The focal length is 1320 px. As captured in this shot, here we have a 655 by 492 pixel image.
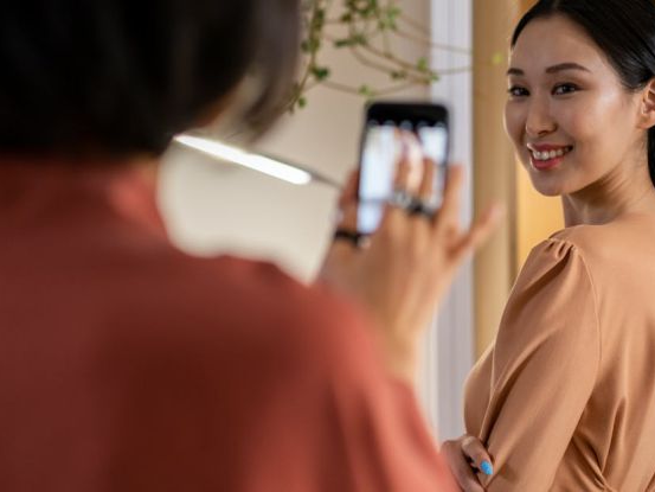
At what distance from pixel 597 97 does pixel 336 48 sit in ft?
3.41

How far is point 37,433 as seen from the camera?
0.47m

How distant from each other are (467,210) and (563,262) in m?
1.13

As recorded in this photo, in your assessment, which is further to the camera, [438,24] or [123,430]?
[438,24]

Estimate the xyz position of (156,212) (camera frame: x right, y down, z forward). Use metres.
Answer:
(-0.07, -0.01, 0.52)

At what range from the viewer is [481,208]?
2472mm

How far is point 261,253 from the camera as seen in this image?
252 cm

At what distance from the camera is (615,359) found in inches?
53.5

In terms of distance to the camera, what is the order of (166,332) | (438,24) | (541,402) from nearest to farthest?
1. (166,332)
2. (541,402)
3. (438,24)

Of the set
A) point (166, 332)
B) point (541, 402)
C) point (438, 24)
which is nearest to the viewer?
point (166, 332)

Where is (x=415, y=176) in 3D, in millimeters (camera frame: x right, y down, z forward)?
(41, -33, 612)

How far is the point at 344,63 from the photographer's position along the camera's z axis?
2.51m

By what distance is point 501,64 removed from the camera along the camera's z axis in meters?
2.46

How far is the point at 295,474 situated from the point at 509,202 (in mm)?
2058

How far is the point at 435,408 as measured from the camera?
97.9 inches

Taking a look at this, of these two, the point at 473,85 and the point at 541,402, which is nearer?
the point at 541,402

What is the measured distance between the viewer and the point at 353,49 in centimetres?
248

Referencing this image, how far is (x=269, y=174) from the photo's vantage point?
8.27 feet

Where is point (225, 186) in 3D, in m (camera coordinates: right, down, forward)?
(-0.20, -0.11, 2.53)

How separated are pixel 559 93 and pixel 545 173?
0.31 ft

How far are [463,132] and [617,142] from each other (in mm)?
958

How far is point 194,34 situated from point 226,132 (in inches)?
2.9

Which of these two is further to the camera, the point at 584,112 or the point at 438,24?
the point at 438,24
